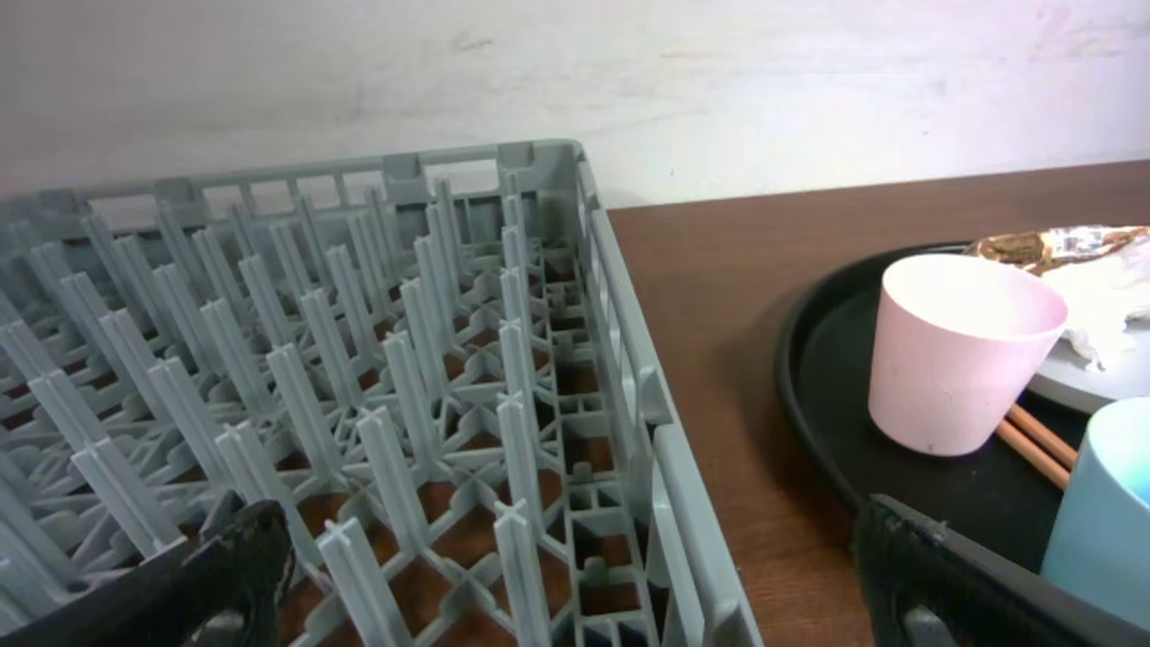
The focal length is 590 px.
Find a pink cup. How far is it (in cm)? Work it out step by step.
Location: (973, 315)
Opposite edges: (954, 455), (979, 259)
Apparent span = √((979 − 954)² + (455 − 259)²) = 198 px
Actual span ≈ 10.1 cm
Distance = focal length × actual span / apparent span = 590 × 10.1 / 198 = 30.1 cm
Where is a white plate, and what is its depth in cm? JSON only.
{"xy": [1084, 389], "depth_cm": 33.0}
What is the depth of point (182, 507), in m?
0.290
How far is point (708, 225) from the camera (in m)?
0.562
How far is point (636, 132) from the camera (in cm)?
57.5
